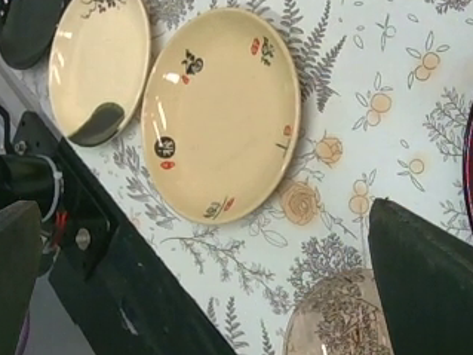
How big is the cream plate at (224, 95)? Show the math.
True span ~ 14.8 cm
Opposite edges: (221, 9), (221, 222)
Apparent span = 222 - 9 = 213 px
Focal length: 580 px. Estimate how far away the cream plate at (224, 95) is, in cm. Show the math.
Depth = focal length * true span / apparent span = 580 * 14.8 / 213 = 40.3 cm
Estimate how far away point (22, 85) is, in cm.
64.0
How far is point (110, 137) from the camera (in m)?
0.490
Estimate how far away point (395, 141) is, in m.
0.330
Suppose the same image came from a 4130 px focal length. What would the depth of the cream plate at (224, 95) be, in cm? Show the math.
Depth = focal length * true span / apparent span = 4130 * 14.8 / 213 = 287.0 cm
